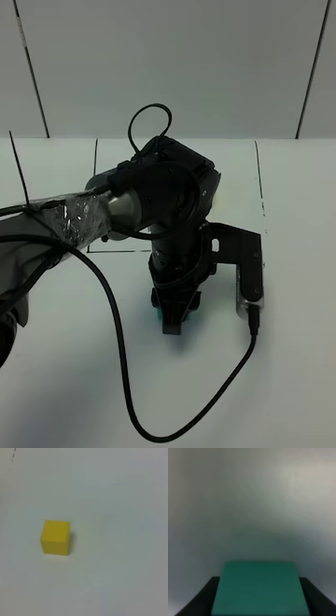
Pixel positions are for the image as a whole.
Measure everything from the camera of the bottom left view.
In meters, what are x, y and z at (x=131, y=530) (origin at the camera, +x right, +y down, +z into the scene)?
(0.075, -0.002, 0.408)

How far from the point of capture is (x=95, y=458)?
1.707ft

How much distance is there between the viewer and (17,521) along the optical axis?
0.427 meters

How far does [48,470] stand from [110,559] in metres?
0.232

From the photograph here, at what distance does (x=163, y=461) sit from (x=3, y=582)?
0.366 m

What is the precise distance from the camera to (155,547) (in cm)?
38.9

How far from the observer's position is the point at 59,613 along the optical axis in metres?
0.332

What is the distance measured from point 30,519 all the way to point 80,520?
0.085 m

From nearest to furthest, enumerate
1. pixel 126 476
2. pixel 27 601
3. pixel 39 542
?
pixel 27 601 < pixel 39 542 < pixel 126 476

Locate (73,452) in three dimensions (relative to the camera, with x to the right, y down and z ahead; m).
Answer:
(-0.022, -0.166, 0.536)

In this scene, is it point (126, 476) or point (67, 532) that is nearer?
point (67, 532)

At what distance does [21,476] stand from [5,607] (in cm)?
26.2

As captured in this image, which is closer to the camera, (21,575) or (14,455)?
(21,575)

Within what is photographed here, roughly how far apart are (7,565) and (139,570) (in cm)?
19.0

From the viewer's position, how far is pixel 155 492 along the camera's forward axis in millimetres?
457

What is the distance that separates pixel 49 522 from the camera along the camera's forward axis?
0.373 metres

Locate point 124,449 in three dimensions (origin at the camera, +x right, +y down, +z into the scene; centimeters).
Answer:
(8.2, -17.0, 53.5)

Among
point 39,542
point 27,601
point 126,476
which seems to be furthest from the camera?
point 126,476

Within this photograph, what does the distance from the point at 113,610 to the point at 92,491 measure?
21.7cm

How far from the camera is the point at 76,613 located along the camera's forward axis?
0.332 m

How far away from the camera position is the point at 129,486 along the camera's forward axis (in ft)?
1.536

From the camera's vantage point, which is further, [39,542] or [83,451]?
[83,451]

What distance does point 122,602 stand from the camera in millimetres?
339
